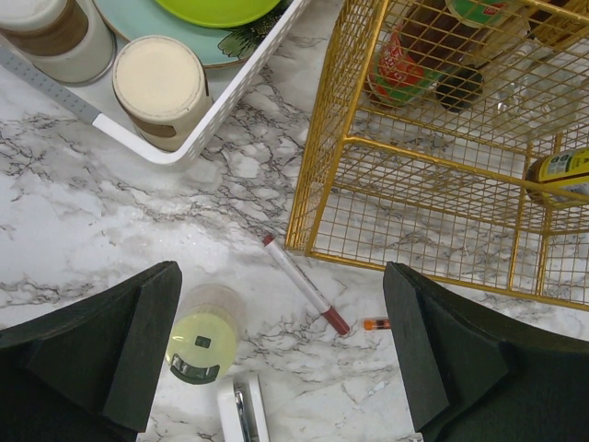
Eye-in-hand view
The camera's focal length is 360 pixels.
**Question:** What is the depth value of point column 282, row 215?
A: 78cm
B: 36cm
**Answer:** B

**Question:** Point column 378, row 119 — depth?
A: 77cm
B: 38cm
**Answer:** B

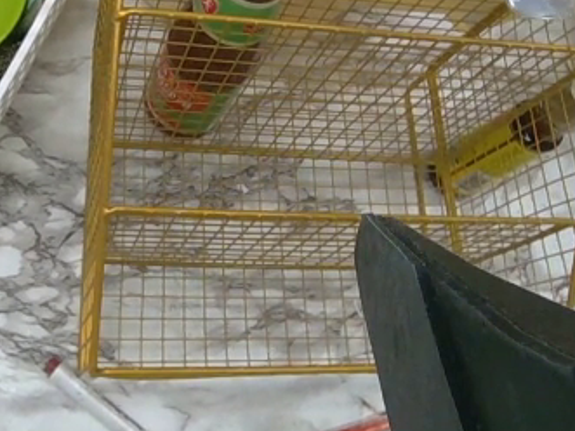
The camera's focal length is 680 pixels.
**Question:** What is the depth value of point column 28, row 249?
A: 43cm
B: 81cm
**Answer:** A

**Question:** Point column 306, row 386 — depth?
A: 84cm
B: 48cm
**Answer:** B

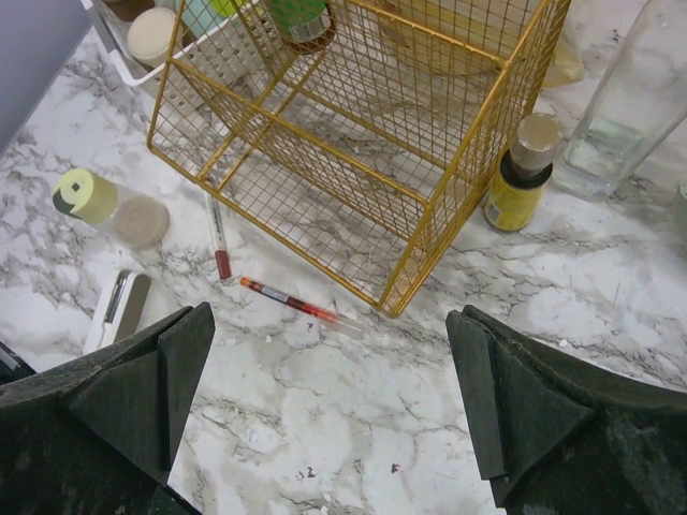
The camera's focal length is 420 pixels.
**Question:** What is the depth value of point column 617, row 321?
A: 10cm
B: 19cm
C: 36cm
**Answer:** C

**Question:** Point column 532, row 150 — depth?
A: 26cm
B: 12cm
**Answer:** A

